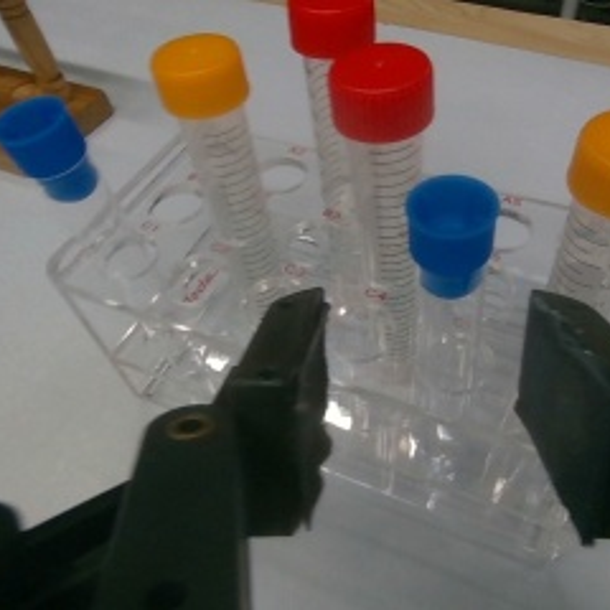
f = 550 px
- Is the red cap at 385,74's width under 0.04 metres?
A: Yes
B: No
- A
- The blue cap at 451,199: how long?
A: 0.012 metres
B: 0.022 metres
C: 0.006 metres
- B
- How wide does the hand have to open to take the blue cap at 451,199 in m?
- 0.014 metres
